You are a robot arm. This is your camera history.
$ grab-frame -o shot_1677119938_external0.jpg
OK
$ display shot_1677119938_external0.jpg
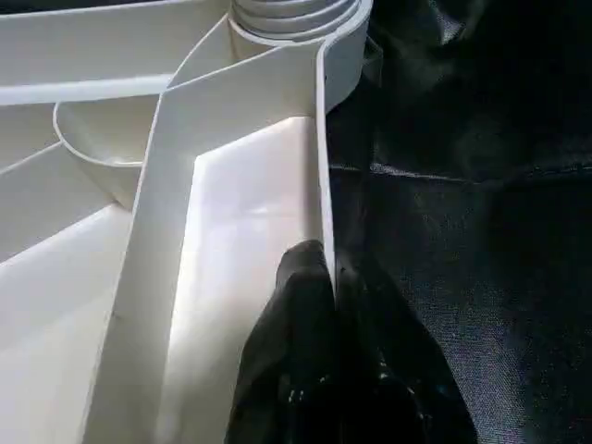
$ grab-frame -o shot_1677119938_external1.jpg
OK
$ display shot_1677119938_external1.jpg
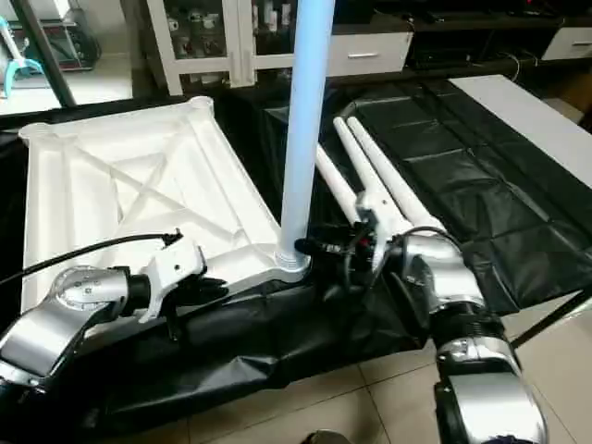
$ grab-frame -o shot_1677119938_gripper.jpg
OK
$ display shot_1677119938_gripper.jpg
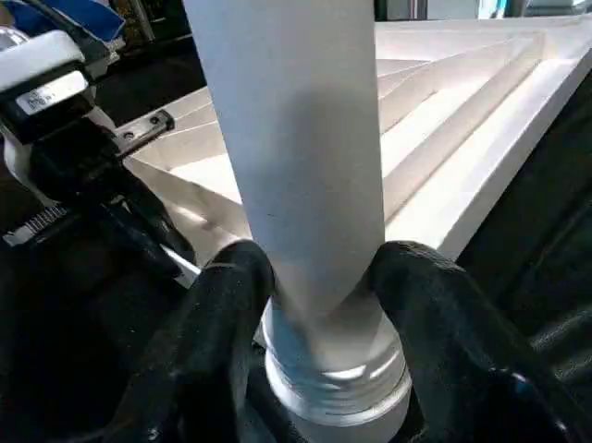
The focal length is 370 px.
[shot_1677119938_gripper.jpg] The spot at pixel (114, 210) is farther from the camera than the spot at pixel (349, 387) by 3 in.
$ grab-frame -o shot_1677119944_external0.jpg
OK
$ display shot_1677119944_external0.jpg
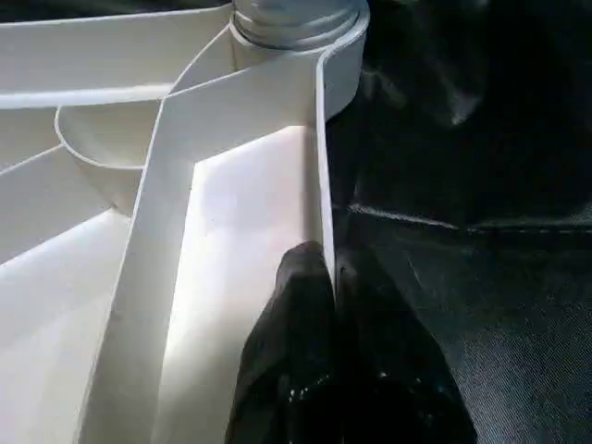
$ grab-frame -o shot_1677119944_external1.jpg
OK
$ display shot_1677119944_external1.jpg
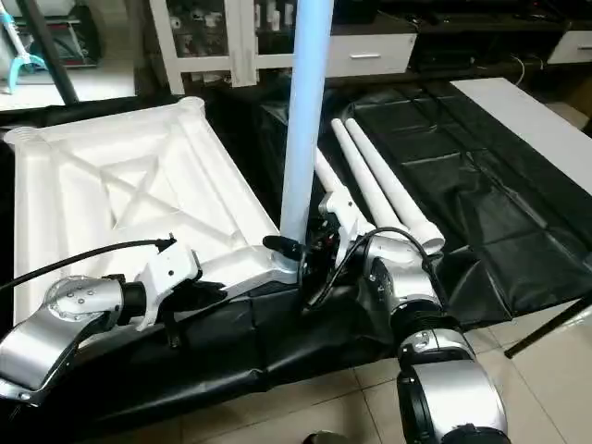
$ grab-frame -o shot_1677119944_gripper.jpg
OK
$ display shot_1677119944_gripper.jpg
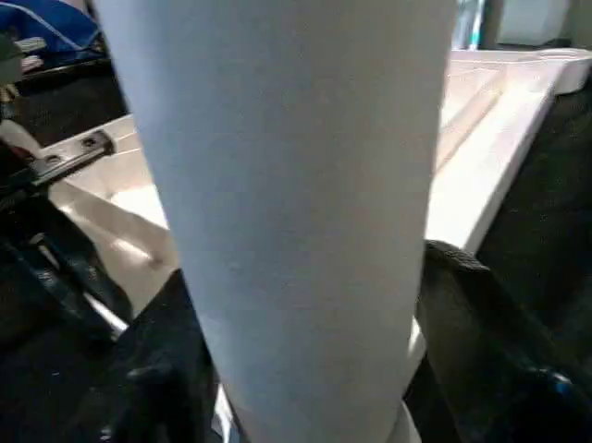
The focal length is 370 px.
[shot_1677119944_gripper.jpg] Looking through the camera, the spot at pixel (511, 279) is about 6 in away.
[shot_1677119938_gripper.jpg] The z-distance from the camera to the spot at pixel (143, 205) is 7 in.
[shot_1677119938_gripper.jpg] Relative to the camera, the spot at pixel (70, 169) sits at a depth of 7 in.
